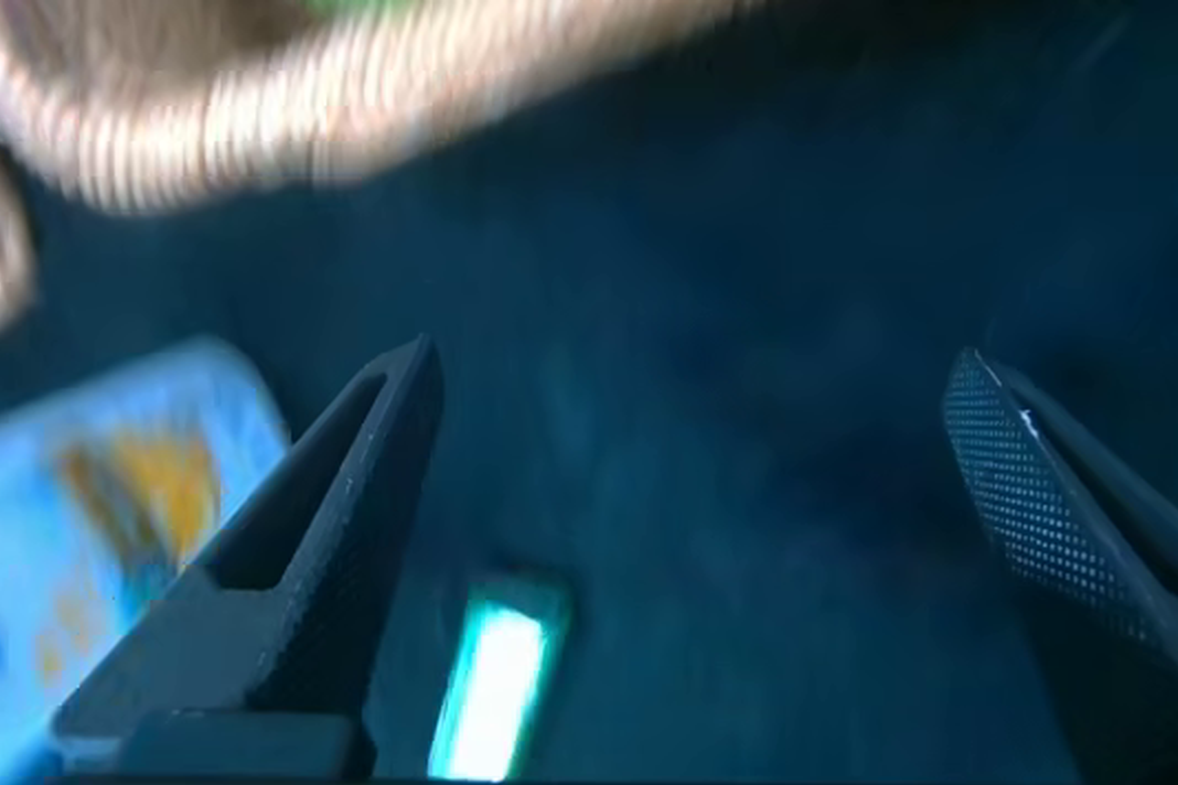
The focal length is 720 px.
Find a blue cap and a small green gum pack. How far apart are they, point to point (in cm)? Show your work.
Blue cap: at (82, 530), depth ≈ 15.2 cm
Small green gum pack: at (490, 689), depth ≈ 22.2 cm
Difference in the image plane ≈ 9.6 cm
Depth difference = 22.2 − 15.2 = 7.0 cm
Straight-line distance = √(difference in the image plane² + depth difference²) = √(9.6² + 7.0²) = 11.9 cm
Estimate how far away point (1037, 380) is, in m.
0.180
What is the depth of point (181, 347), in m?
0.207
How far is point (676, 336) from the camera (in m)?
0.188
